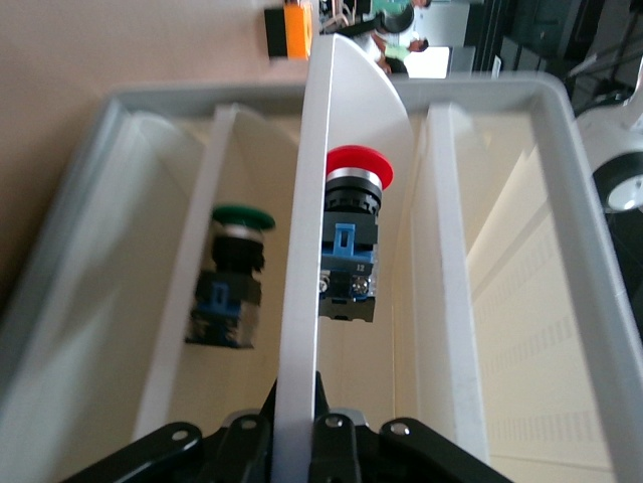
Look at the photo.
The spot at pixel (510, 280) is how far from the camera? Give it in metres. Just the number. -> 0.275
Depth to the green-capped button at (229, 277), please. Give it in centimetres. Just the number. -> 20.8
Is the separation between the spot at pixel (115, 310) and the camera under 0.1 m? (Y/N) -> N
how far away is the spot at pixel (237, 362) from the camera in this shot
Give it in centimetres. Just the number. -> 24.4
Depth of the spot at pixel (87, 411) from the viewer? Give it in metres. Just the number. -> 0.215
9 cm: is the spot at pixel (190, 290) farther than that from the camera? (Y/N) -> Y
